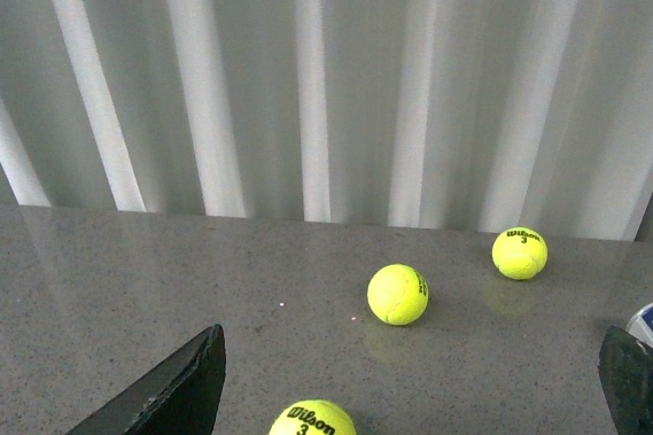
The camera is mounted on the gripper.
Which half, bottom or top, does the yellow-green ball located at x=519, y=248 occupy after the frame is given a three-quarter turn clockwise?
top
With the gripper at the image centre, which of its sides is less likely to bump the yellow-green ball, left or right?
left
